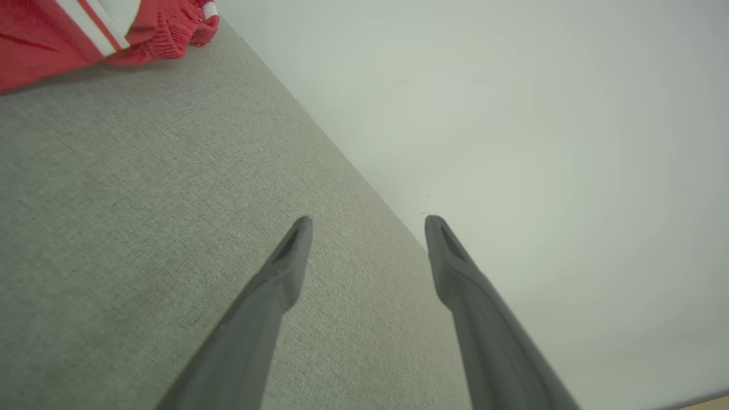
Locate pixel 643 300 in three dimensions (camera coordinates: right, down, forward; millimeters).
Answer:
(791, 237, 746)

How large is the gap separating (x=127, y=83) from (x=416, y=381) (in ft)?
1.18

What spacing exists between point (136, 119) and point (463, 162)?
22.84 inches

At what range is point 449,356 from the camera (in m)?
0.36

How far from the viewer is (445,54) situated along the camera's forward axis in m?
0.52

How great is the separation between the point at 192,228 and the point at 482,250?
69.7 centimetres

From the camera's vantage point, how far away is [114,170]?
154 mm

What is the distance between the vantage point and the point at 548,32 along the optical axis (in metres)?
0.48

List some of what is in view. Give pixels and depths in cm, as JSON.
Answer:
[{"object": "wall", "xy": [512, 142], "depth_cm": 58.4}]

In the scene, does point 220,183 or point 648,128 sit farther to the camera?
point 648,128

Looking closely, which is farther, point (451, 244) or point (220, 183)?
point (220, 183)

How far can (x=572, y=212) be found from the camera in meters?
0.65

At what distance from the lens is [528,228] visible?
2.232ft

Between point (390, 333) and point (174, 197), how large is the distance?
8.99 inches

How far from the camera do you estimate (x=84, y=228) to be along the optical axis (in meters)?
0.13

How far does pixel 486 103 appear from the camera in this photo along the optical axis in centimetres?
55.3

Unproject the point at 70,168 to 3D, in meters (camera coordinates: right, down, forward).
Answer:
(-0.160, -0.027, 0.137)

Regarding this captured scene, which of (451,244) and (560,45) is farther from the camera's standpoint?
(560,45)
